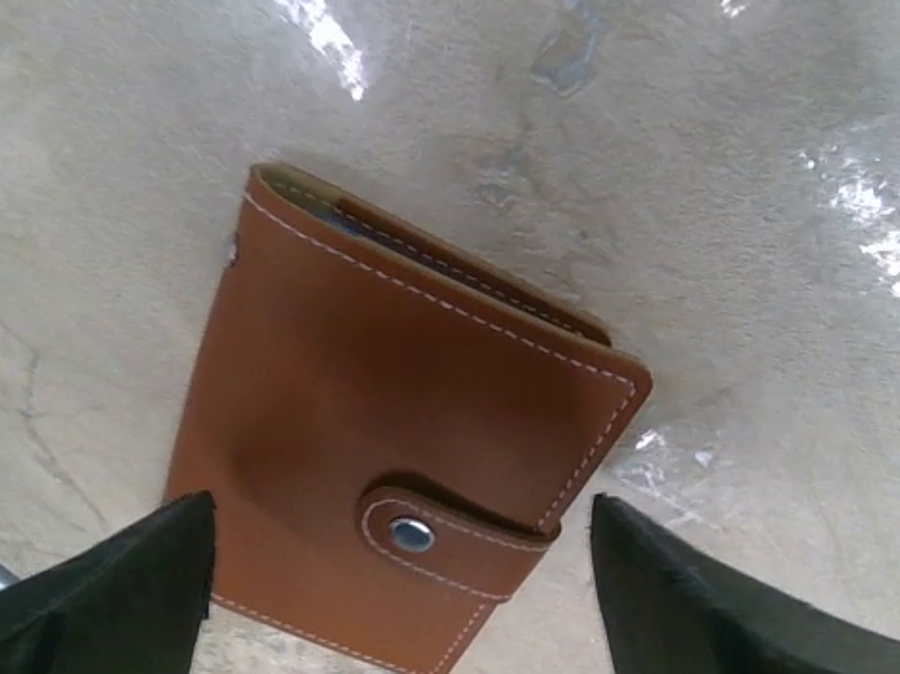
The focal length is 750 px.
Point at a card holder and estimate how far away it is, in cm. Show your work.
Location: (401, 416)
Edge pixels: (199, 355), (556, 536)
Apparent span = √((556 - 199)² + (536 - 355)²) = 400 px
Real span ≈ 7.8 cm
Distance from the camera = focal length · real span / apparent span = 750 · 7.8 / 400 = 14.6 cm
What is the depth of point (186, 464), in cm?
15.8
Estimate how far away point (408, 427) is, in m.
0.138
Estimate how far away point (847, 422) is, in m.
0.141
